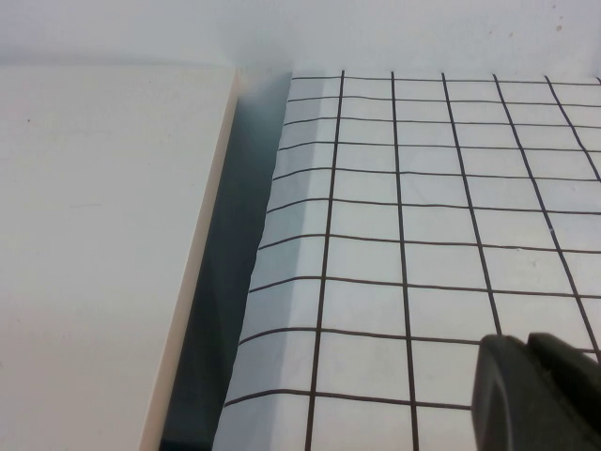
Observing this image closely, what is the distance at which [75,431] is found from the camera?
0.287 metres

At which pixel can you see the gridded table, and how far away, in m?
(376,263), 0.397 m

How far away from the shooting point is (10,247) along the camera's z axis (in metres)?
0.390

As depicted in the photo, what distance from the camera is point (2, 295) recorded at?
14.09 inches

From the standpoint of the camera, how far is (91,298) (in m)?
0.355

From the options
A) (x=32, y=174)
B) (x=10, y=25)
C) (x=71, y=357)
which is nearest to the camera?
(x=71, y=357)

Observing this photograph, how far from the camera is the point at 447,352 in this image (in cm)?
34.4

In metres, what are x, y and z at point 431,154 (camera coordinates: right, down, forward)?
(0.112, -0.067, 0.499)

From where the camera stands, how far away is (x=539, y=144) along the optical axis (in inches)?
20.31

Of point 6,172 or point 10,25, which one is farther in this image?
point 10,25

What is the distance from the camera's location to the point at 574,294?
0.384 metres

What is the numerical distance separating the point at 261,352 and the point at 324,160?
0.200 metres

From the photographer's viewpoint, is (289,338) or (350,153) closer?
(289,338)

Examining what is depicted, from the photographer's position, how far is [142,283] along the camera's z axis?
0.366 m

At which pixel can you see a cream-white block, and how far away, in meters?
[94,263], 0.378 meters

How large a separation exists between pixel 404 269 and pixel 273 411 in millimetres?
139

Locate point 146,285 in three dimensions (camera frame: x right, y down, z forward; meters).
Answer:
(-0.099, 0.034, 0.365)

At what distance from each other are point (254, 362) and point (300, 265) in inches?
3.17

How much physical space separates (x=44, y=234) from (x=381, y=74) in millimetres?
374
